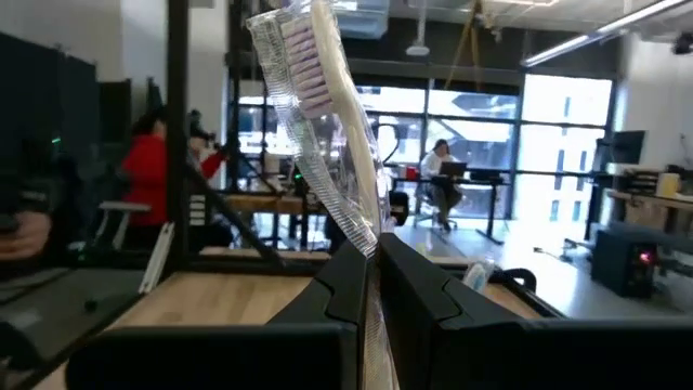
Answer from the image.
The actual distance between the point at [456, 64] and the point at [665, 30] is close to 2.37 m.
Taking the point at [38, 158] as the reference, the point at [541, 293] is farther away by 2.08 m.
The distance between the lens and the point at [665, 30] is 4.08 m.
By my estimate, the point at [86, 312] is 0.56 m from the camera.
The depth of the point at [404, 171] exceeds that of the point at [420, 334] by 4.23 m.
